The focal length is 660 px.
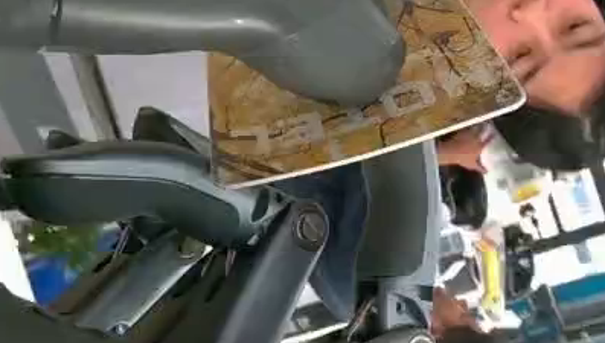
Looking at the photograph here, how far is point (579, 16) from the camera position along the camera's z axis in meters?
0.68

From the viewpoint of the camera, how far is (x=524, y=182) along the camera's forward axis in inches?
70.38

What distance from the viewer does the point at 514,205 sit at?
1.80 metres

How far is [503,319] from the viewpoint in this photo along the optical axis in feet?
5.96

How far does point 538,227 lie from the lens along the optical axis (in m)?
1.89

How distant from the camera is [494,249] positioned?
179.5cm
